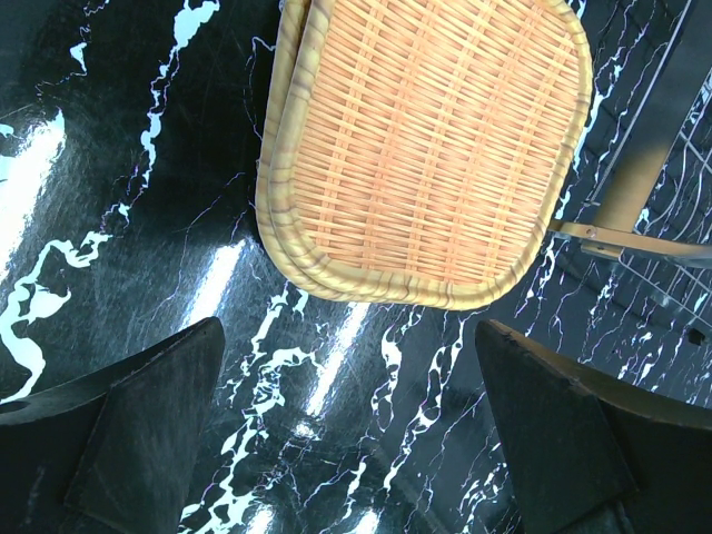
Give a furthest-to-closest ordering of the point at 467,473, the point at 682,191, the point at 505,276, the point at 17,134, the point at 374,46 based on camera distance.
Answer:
the point at 682,191, the point at 467,473, the point at 505,276, the point at 374,46, the point at 17,134

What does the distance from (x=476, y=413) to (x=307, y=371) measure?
178mm

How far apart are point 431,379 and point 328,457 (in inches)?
3.91

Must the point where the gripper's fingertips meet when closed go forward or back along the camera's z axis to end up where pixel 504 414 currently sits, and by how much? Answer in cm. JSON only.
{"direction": "back", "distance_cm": 2.8}

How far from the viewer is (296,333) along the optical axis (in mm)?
282

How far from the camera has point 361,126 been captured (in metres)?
0.23

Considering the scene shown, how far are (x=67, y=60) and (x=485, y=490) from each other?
46.4 centimetres

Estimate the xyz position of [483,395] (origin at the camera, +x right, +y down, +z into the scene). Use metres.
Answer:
(0.111, 0.110, 0.383)

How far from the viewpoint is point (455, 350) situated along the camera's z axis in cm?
35.2

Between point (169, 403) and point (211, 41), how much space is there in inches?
7.33

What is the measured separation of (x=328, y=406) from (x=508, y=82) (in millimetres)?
247

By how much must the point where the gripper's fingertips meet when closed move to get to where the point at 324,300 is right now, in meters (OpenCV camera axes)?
(-0.020, 0.000, 0.136)

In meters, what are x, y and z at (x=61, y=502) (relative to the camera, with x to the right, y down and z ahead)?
(-0.047, 0.036, 0.067)

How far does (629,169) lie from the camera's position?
29.7 centimetres

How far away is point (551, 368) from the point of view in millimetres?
96

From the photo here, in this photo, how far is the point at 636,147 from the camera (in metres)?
0.30

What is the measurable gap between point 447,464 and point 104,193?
34.4 cm

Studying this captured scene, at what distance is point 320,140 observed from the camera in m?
0.22

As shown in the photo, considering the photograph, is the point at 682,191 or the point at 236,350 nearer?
the point at 236,350

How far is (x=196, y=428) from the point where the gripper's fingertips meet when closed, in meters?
0.06

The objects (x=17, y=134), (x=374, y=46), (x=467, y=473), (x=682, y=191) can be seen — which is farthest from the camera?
(x=682, y=191)

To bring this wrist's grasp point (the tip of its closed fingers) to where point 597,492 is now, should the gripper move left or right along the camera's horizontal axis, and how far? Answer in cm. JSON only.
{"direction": "right", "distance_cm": 4.4}

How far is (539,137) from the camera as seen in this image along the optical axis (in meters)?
0.29

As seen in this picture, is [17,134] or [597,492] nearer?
[597,492]

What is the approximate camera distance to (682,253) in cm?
24.0

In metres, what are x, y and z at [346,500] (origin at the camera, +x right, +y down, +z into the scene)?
(-0.009, 0.182, 0.343)

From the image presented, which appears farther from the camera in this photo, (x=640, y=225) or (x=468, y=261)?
(x=640, y=225)
